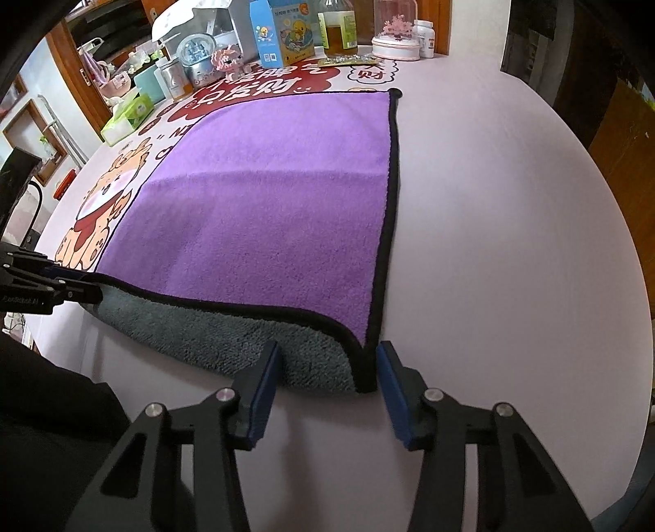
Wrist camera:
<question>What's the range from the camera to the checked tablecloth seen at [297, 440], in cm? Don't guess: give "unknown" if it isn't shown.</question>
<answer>unknown</answer>
